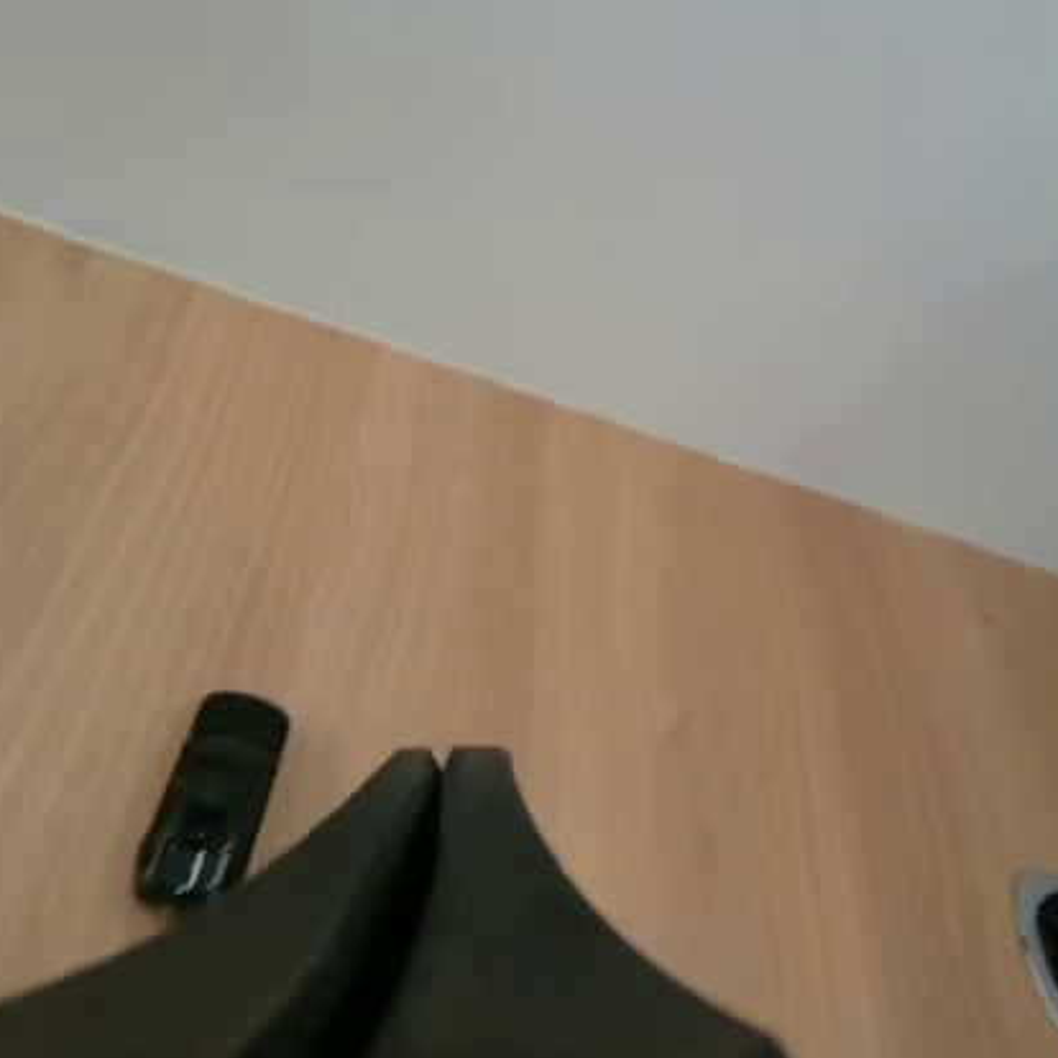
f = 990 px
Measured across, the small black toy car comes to 2.8 cm.
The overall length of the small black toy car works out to 6.2 cm.
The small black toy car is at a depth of 26.8 cm.
